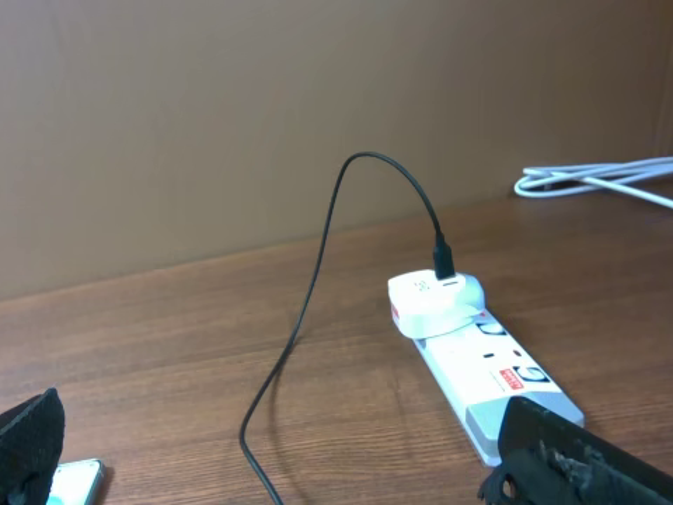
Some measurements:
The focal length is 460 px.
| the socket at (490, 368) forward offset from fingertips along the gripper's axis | 18 cm |
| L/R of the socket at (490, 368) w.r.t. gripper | Right |
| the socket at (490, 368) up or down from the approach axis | Down |
